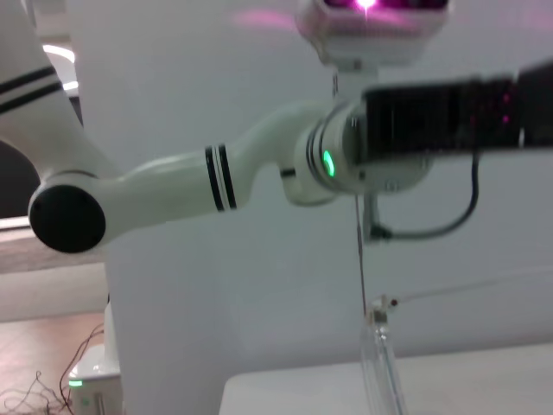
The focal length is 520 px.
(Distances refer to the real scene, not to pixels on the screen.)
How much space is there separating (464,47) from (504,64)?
6.3 cm

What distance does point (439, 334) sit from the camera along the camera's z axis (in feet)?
2.67

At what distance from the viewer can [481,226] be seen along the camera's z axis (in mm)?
795

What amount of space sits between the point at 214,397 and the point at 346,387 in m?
0.23

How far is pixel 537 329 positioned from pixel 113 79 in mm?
734

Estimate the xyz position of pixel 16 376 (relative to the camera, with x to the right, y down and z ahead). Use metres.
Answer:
(-1.089, 0.688, 2.164)

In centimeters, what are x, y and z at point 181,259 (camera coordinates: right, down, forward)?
(-14.9, 7.5, 76.7)

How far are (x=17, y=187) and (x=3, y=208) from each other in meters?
0.18

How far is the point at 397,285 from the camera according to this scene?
79.9 cm

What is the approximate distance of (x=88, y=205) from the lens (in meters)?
0.42

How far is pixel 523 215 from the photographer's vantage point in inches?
31.37

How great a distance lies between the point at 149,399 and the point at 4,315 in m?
2.48

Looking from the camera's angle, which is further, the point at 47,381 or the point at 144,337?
the point at 47,381

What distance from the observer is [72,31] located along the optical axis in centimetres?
71.5

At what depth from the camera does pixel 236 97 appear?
741 millimetres

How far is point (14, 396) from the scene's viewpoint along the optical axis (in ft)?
6.54

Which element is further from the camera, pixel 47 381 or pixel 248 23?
pixel 47 381

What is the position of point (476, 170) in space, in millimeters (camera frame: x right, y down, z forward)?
(284, -56, 769)

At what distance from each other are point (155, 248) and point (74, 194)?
349 mm

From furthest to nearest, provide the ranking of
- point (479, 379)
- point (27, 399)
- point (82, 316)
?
1. point (82, 316)
2. point (27, 399)
3. point (479, 379)

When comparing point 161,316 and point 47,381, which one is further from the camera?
point 47,381

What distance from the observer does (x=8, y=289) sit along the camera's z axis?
3.21 m

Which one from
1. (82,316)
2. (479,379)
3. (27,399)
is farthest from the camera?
(82,316)
